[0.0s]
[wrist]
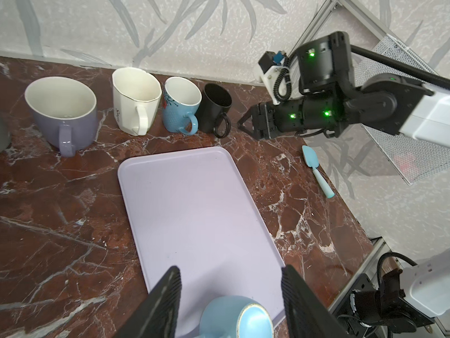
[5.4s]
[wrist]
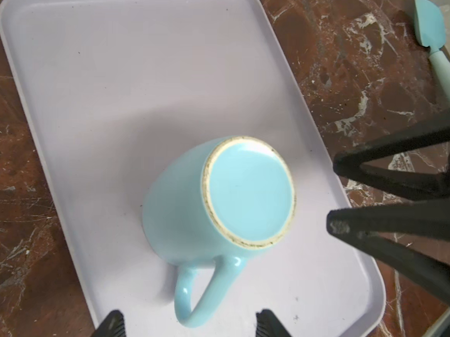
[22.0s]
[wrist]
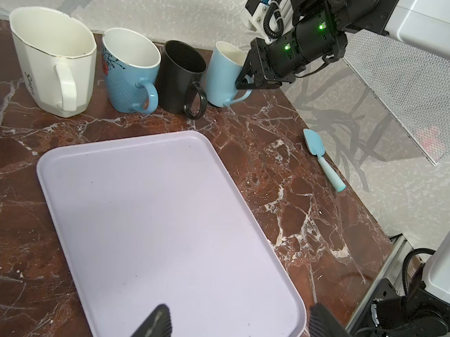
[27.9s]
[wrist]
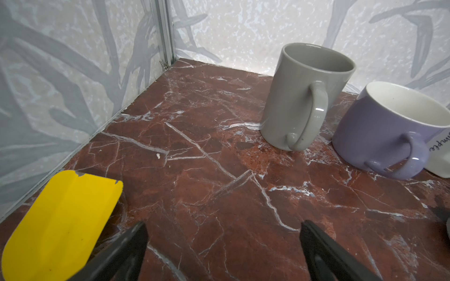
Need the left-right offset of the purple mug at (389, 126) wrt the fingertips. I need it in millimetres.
184 millimeters right.
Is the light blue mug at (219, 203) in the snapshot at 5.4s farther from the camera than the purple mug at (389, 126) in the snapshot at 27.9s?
No.
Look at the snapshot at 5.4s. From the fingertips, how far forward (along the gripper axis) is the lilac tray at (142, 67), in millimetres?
206 millimeters.
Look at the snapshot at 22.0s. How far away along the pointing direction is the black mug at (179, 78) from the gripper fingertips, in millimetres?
385 millimeters.
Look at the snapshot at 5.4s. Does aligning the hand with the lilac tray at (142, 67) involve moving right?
No.
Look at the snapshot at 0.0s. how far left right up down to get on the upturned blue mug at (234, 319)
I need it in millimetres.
6 millimeters right, then 188 millimeters down.
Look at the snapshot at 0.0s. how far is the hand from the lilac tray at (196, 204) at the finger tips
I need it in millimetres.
326 millimeters.
